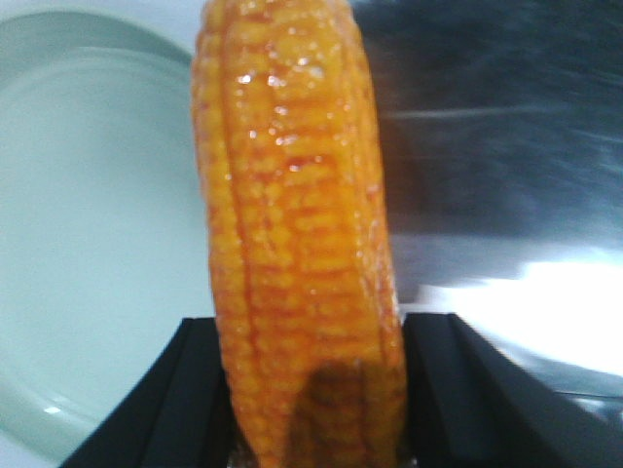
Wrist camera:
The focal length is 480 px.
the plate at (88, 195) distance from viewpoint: 0.216 m
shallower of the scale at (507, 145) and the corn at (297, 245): the corn
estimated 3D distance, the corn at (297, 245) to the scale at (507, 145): 0.096 m
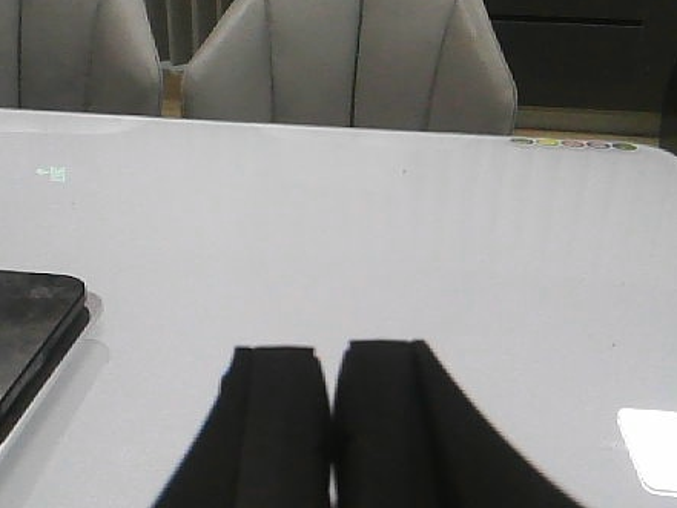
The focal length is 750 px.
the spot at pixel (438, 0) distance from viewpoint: 1.097 m
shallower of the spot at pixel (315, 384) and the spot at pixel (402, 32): the spot at pixel (315, 384)
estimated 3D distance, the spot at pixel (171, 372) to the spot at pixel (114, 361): 0.036 m
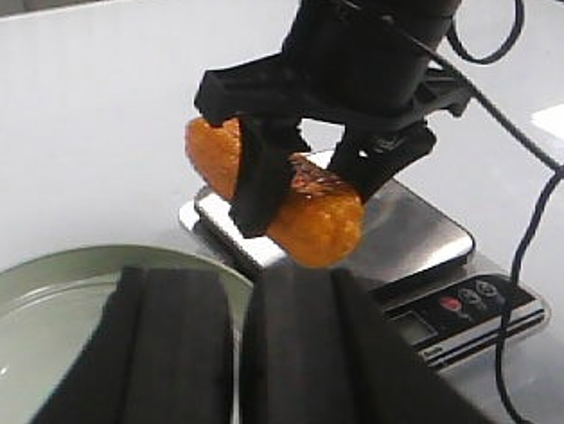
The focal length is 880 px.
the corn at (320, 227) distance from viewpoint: 0.405 m
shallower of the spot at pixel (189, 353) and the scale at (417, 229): the spot at pixel (189, 353)
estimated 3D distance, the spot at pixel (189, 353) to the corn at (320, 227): 0.312 m
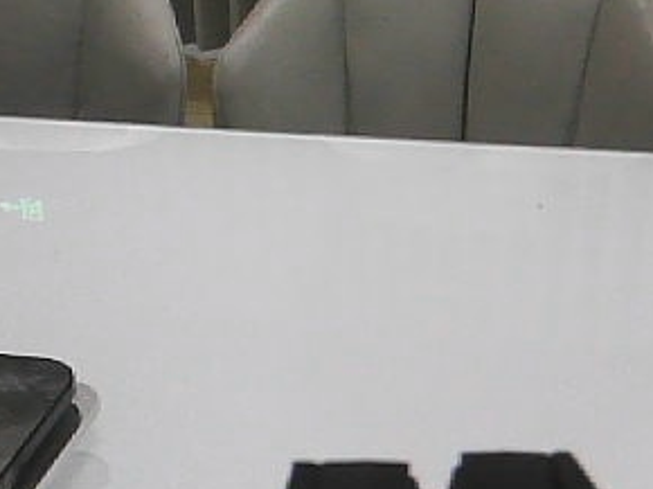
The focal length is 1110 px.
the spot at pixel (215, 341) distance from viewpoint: 0.574 m
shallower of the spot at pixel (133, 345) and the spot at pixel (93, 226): the spot at pixel (133, 345)
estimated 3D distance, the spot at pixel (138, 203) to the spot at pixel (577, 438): 0.373 m
